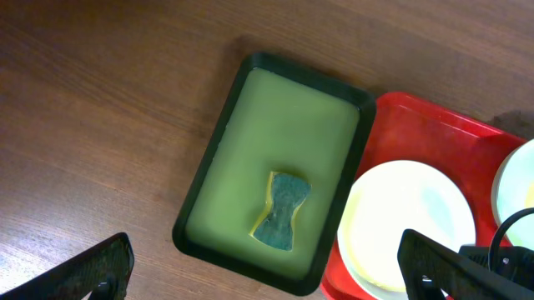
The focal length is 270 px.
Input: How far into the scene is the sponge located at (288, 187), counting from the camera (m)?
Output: approx. 0.358 m
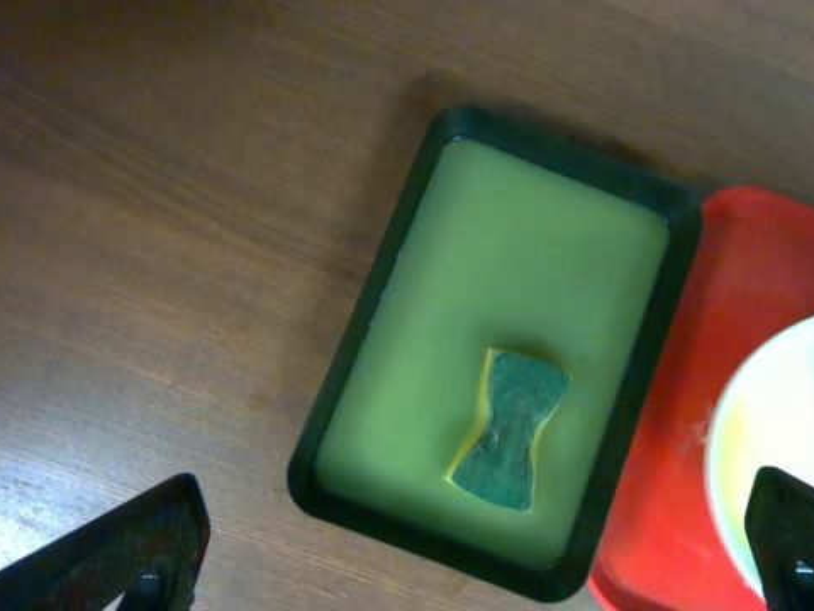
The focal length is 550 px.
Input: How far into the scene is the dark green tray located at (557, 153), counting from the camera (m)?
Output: approx. 0.373 m
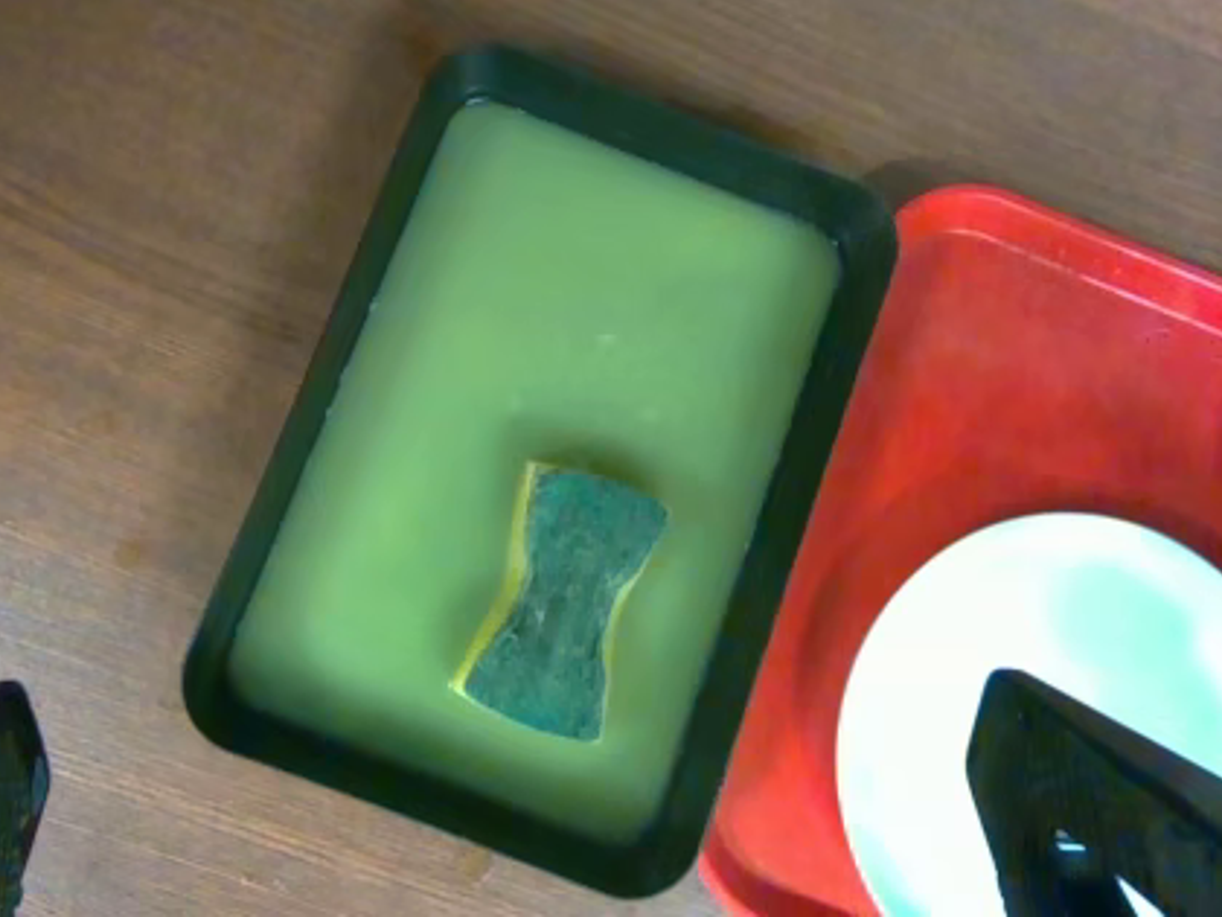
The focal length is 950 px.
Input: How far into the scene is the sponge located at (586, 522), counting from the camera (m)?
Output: approx. 0.354 m
